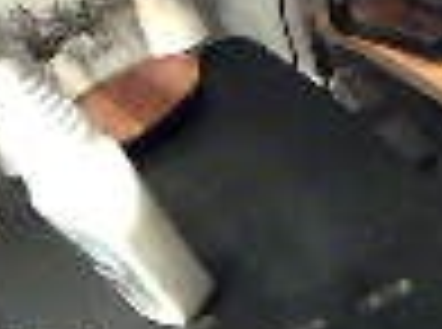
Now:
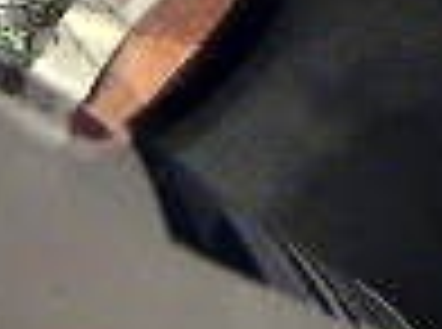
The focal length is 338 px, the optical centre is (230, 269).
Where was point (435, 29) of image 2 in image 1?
[264, 154]
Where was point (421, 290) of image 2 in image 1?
[217, 261]
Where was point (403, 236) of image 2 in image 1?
[216, 241]
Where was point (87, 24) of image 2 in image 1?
[68, 71]
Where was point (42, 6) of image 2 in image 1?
[41, 45]
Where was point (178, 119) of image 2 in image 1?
hidden
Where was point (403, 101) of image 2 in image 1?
[234, 186]
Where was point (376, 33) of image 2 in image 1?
[237, 149]
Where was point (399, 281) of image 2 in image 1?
[209, 257]
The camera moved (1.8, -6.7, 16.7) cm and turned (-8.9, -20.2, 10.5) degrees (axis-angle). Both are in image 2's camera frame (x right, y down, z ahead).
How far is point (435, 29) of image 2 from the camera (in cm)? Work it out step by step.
Same point in image 1: (264, 154)
Lens distortion: too large to triangulate
Estimated depth ≈ 13.6 cm
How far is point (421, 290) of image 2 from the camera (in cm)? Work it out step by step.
Same point in image 1: (217, 261)
Lens distortion: too large to triangulate
Estimated depth ≈ 11.0 cm
